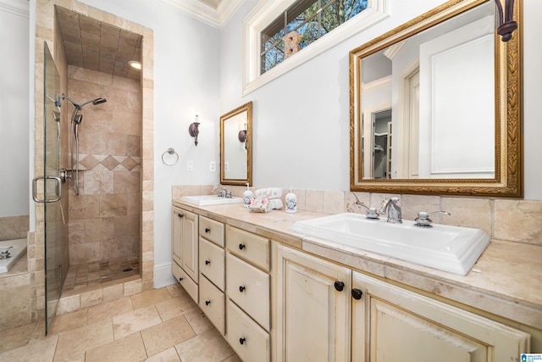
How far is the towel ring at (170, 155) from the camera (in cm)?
231.8
